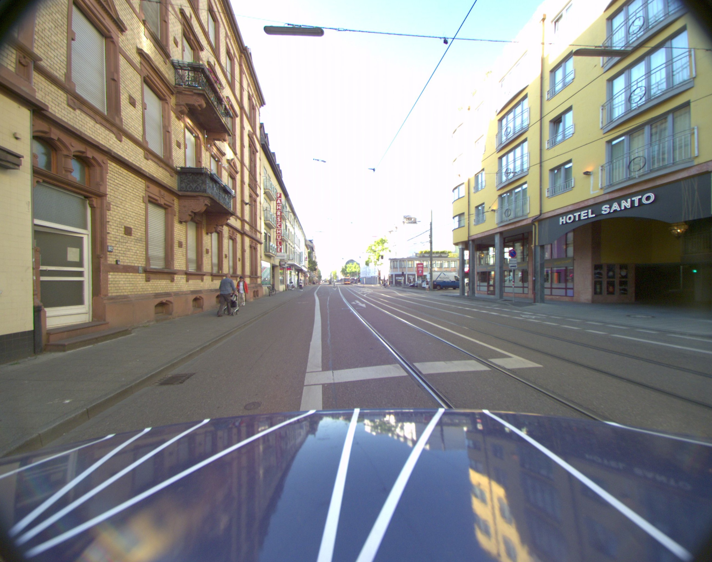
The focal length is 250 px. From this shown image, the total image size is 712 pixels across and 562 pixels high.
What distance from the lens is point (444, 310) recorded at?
43.9 ft

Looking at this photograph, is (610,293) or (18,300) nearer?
(18,300)

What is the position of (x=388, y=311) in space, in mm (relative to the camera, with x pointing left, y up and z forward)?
(-1641, -1441, 13167)

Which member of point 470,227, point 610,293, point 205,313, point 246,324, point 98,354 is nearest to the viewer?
point 98,354

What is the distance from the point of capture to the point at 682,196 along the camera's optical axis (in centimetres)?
887

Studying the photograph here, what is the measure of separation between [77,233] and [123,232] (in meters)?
1.02

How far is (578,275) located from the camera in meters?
15.4

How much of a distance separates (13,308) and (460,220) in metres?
25.2

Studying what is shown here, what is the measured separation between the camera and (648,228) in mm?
15027

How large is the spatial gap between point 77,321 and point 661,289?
35979 mm

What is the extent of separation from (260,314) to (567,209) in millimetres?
16587

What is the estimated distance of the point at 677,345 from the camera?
6.43m

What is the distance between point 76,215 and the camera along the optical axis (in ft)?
18.8

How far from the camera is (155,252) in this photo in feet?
27.3

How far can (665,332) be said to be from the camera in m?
7.76

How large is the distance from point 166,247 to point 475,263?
2141cm

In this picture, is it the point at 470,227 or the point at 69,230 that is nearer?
the point at 69,230

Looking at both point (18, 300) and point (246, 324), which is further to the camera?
point (246, 324)

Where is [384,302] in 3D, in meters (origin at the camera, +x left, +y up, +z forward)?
(-1.94, -1.36, 17.75)

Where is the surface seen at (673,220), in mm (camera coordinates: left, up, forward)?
(-11468, 2286, 9070)

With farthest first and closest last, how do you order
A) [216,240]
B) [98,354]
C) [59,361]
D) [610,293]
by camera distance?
[610,293]
[216,240]
[98,354]
[59,361]

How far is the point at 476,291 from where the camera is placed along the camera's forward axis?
25832mm

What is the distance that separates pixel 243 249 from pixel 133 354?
11.9 meters
